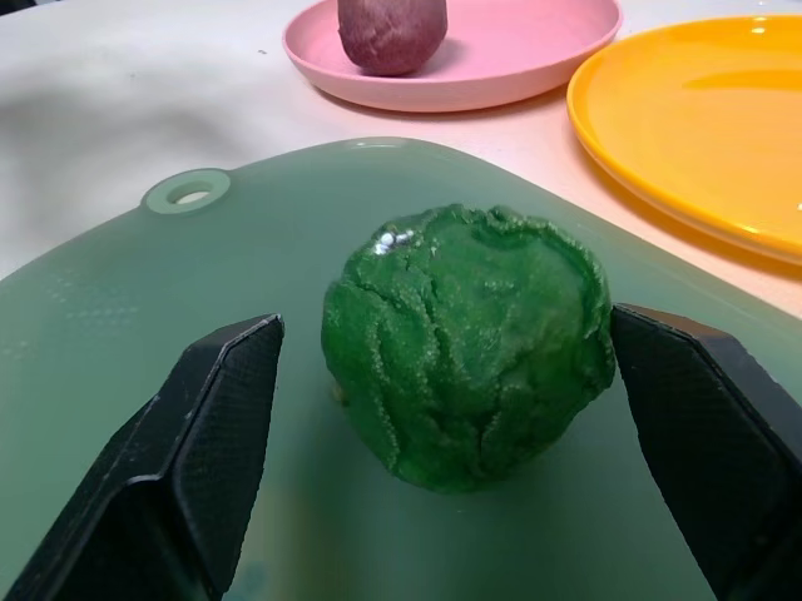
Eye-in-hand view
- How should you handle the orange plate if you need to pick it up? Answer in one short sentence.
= Grip it by the rim and keep it level as you lift.
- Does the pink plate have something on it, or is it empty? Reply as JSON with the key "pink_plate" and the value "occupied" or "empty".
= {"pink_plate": "occupied"}
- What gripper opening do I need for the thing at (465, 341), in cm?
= 5.5
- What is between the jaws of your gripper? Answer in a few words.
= a round, wrinkled green object
